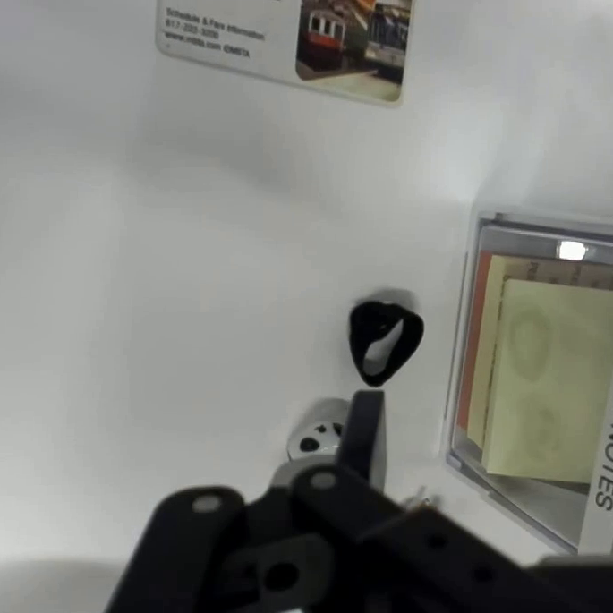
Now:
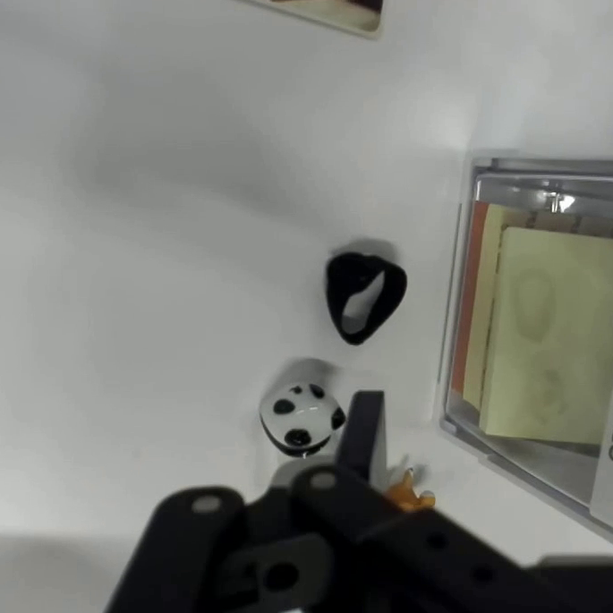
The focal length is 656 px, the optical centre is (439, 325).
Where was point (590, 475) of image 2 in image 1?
[579, 515]
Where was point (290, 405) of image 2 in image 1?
[315, 443]
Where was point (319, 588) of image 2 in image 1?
on the gripper
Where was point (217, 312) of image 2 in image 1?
[242, 356]
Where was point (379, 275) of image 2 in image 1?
[399, 323]
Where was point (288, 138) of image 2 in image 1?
[309, 197]
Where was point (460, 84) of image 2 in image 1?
[470, 142]
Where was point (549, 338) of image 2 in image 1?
[547, 386]
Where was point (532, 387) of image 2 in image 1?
[530, 431]
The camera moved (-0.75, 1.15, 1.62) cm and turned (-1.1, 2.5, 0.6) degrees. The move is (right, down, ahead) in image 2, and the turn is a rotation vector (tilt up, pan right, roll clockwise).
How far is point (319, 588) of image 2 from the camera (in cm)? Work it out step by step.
In image 1: it moves with the camera, so can't triangulate
Depth by eye ≈ 11.6 cm
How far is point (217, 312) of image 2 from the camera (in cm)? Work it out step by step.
In image 1: (242, 356)
Lens distortion: small
With the camera's turn undone = (242, 356) rotated by (1.1, -2.5, -0.6) degrees = (211, 346)
Disparity in y = 346 - 312 = 34 px
Pixels from centre = 346 - 325 = 21 px
Depth = (focal length · move down - pixels from centre · move ahead) / disparity = (656 · 1.15 - 21 · 1.62) / 34 = (754.4 - 34.02) / 34 = 720.38 / 34 = 21.2 cm
